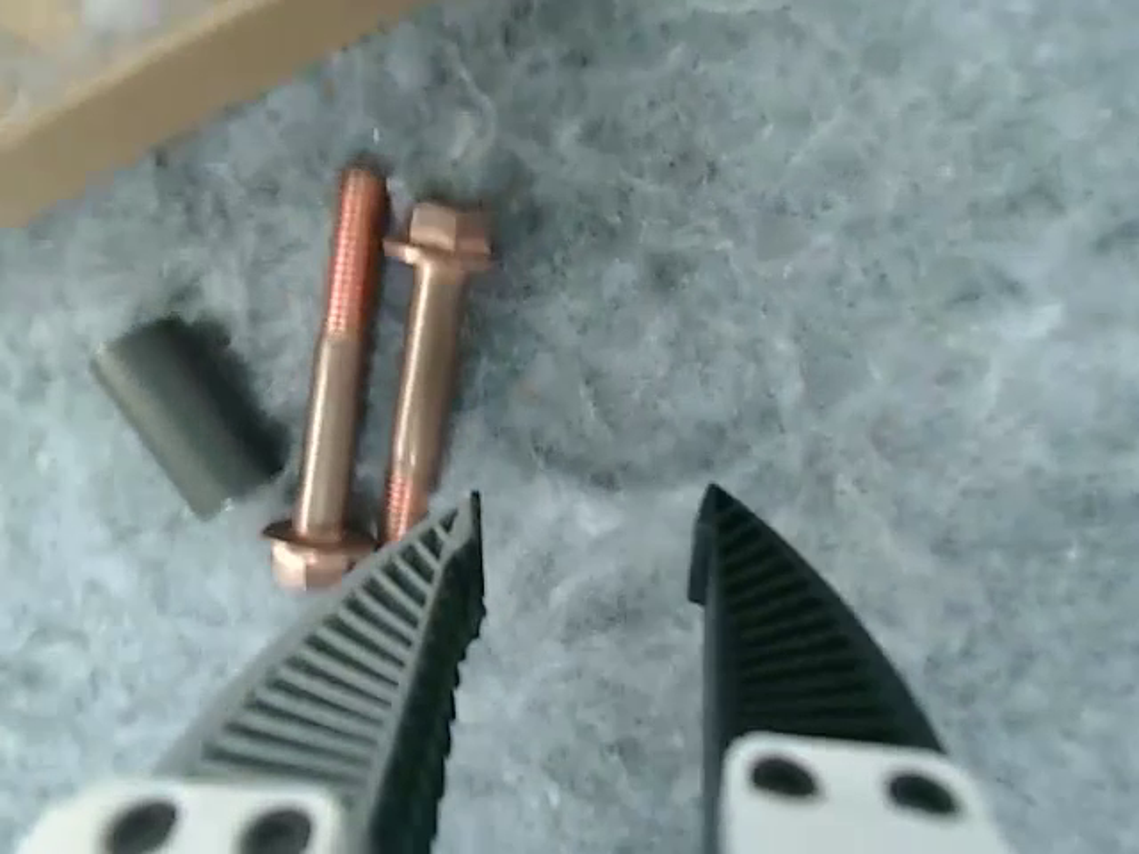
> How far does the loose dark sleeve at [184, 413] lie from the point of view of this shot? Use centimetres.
14.5 cm
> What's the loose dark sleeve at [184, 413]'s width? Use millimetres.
22 mm
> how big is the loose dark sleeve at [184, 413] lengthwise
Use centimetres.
3.5 cm
